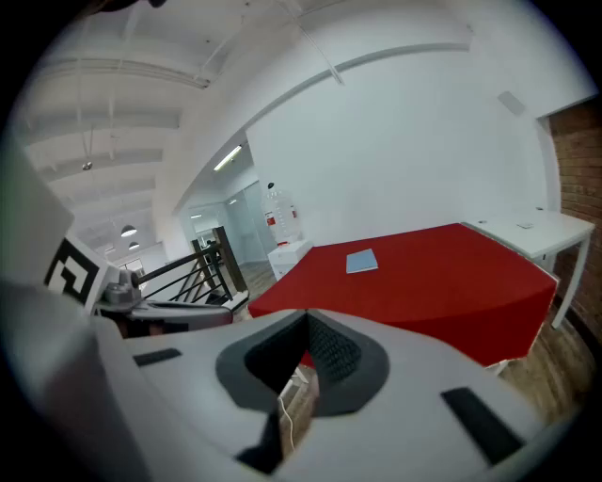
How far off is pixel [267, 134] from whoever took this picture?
115.3 cm
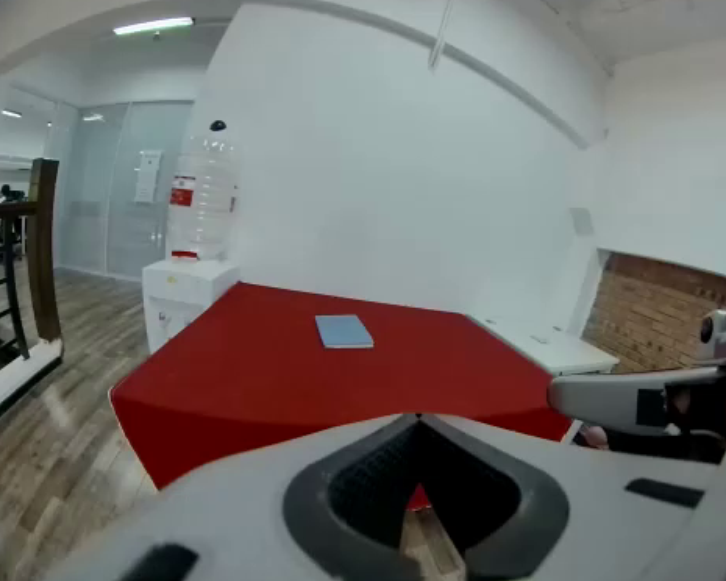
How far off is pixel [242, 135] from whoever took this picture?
92.0 cm
